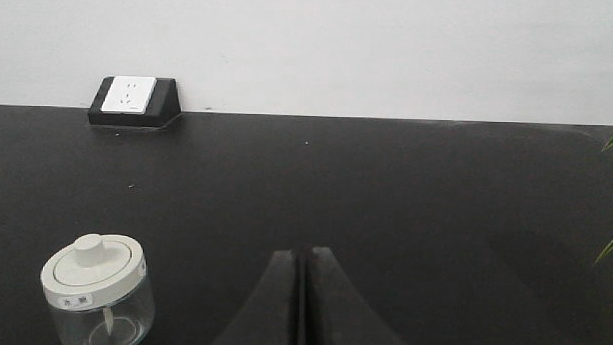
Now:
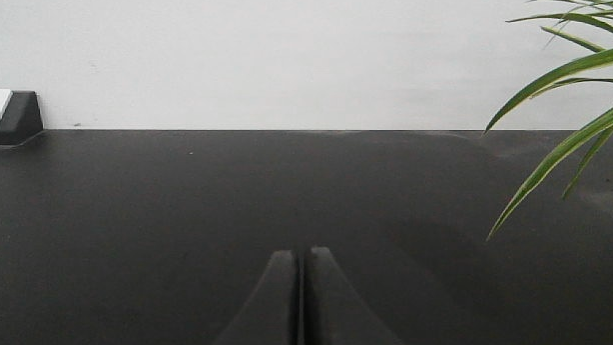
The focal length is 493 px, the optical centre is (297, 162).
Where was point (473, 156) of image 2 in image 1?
[597, 159]
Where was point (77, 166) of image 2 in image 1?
[210, 152]
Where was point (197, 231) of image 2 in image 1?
[311, 226]
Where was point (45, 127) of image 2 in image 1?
[182, 110]
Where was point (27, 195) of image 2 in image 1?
[172, 179]
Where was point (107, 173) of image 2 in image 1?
[235, 160]
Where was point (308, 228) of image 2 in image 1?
[414, 232]
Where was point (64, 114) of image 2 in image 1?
[198, 99]
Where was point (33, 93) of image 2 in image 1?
[173, 80]
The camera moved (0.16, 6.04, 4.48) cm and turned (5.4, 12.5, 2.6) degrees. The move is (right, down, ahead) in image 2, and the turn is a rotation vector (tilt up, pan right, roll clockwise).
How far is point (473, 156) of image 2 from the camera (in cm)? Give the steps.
Match in image 1: (597, 159)
Lens distortion: small
With the camera's turn undone = (597, 159) rotated by (-5.4, -12.5, -2.6) degrees = (466, 194)
Shift in y = 194 − 156 = 38 px
Pixels from centre = 194 − 162 = 32 px
Depth = (focal length × move down − pixels from centre × move ahead) / shift = (493 × 6.04 − 32 × 4.48) / 38 = (2977.72 − 143.36) / 38 = 2834.36 / 38 = 74.6 cm
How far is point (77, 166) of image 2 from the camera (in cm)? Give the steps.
Match in image 1: (210, 152)
Lens distortion: small
With the camera's turn undone = (210, 152) rotated by (-5.4, -12.5, -2.6) degrees = (93, 206)
Shift in y = 206 − 166 = 40 px
Pixels from centre = 206 − 162 = 44 px
Depth = (focal length × move down − pixels from centre × move ahead) / shift = (493 × 6.04 − 44 × 4.48) / 40 = (2977.72 − 197.12) / 40 = 2780.6 / 40 = 69.5 cm
